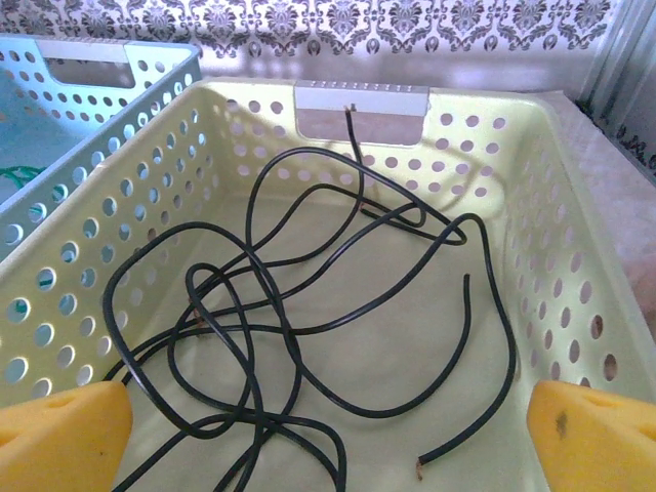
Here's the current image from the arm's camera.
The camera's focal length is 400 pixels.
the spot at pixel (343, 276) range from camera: 23.9 cm
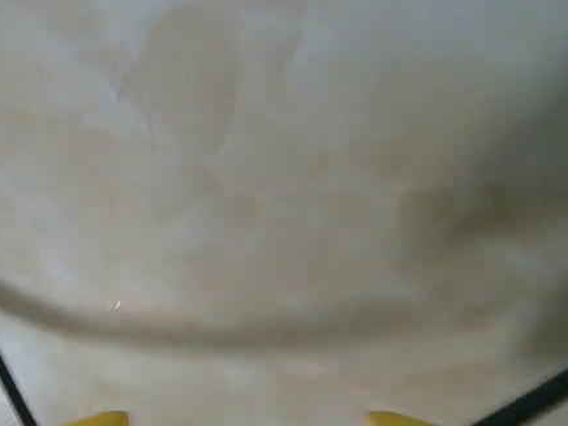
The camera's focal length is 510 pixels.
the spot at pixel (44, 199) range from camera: 10.7 cm
